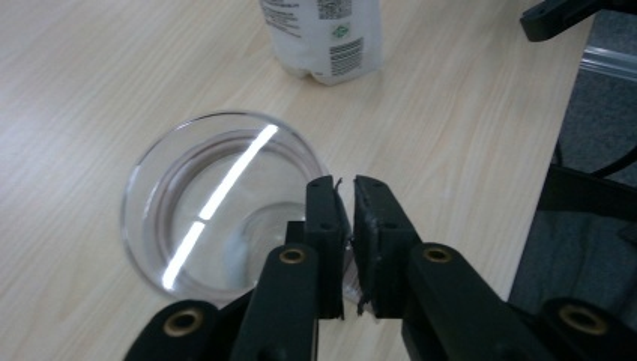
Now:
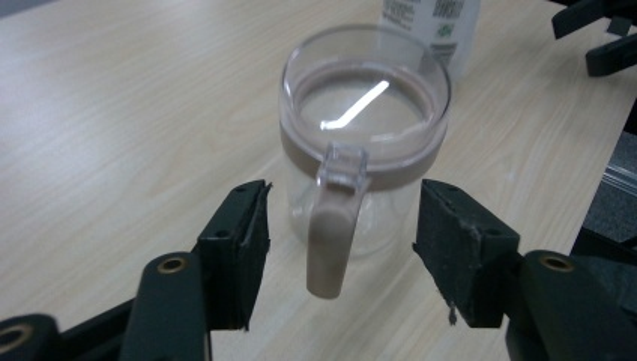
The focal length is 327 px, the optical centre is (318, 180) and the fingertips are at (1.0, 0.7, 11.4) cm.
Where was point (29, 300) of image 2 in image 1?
out of view
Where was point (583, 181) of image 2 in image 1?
[527, 179]
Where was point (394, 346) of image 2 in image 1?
out of view
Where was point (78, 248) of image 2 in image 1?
out of view
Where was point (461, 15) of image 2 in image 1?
[355, 10]
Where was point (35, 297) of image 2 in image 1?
out of view
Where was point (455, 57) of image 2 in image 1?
[367, 49]
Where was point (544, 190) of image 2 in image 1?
[484, 200]
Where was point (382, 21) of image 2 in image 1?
[268, 27]
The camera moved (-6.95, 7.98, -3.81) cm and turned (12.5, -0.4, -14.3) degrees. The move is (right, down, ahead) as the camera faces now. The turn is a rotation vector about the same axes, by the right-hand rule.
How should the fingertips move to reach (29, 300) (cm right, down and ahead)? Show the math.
Same point in image 1: out of view, so can't triangulate
Estimated depth ≈ 18.8 cm
Right of the camera ≈ -16.8 cm
Down from the camera ≈ 6.9 cm
From the fingertips = (right, down, depth) - fingertips = (-16.8, 6.9, 18.8) - (1.0, 0.7, 11.4) = (-17.8, 6.2, 7.4) cm
If I closed now, would that point be between the fingertips? no
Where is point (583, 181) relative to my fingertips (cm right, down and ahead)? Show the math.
Same point in image 1: (527, 179)
Lens distortion: small
Corrected for the turn = (527, 179) rotated by (-12.5, 0.4, 14.3) degrees = (523, 306)
Disparity in y = 306 - 181 = 125 px
Pixels from centre = 306 - 180 = 126 px
Depth = (focal length · move down - pixels from centre · move ahead) / disparity = (327 · 7.98 - 126 · (-3.81)) / 125 = (2609.46 - (-480.06)) / 125 = 3089.52 / 125 = 24.7 cm
Right of the camera ≈ 20.2 cm
Down from the camera ≈ 0.0 cm
From the fingertips = (right, down, depth) - fingertips = (20.2, 0.0, 24.7) - (1.0, 0.7, 11.4) = (19.2, -0.7, 13.3) cm
If I closed now, would that point be between the fingertips? no
